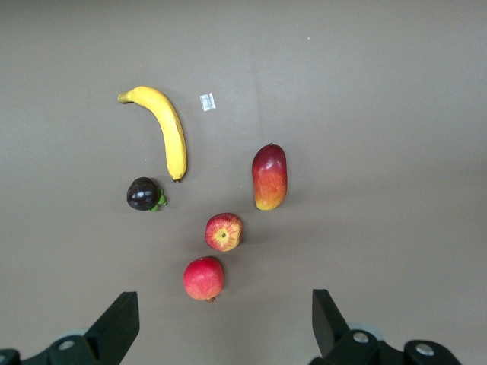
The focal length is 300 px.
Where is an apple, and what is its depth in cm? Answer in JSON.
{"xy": [224, 226], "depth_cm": 53.0}
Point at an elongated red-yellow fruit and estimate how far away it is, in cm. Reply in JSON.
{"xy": [269, 167], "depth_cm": 50.4}
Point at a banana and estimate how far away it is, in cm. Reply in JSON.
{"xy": [149, 98], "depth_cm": 52.1}
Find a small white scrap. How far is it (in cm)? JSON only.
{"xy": [207, 99], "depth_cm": 54.4}
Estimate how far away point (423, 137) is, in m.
0.54
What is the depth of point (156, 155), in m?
0.56
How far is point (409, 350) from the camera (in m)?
0.10
